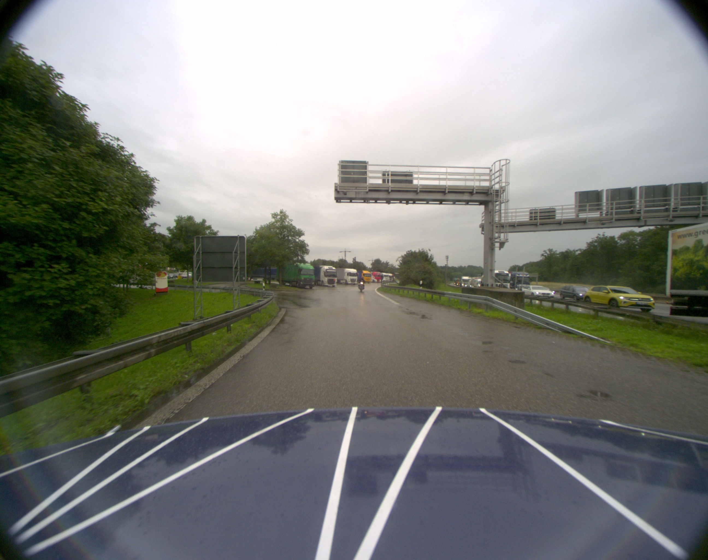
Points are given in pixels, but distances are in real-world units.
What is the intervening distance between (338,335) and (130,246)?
239 inches

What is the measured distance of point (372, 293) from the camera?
25273 mm

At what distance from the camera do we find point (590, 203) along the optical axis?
18.8m

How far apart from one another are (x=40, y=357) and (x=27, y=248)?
1890mm

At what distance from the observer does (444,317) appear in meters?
10.4

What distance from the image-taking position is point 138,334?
15909mm

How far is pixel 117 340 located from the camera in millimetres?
16158

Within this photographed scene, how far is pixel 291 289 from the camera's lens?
105 ft

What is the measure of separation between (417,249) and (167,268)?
108 feet

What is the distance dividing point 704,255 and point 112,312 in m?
20.2

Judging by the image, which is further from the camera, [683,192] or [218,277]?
[683,192]

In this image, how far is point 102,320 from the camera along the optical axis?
535cm

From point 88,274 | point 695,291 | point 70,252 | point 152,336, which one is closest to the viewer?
point 70,252

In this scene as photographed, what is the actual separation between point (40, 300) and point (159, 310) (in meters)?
21.7

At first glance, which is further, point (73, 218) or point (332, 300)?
point (332, 300)

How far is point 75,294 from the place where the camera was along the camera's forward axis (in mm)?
4436

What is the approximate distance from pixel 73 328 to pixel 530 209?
25.6m

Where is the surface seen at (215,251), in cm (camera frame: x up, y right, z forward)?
(166, -737, 1305)

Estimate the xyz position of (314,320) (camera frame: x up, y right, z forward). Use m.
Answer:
(-1.55, -1.69, 10.37)

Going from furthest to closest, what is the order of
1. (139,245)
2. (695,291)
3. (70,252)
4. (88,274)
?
(695,291)
(139,245)
(88,274)
(70,252)

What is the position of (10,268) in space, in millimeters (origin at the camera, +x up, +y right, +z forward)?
(206, -5132, 3698)

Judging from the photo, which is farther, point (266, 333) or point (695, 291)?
point (695, 291)

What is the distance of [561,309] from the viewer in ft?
43.9
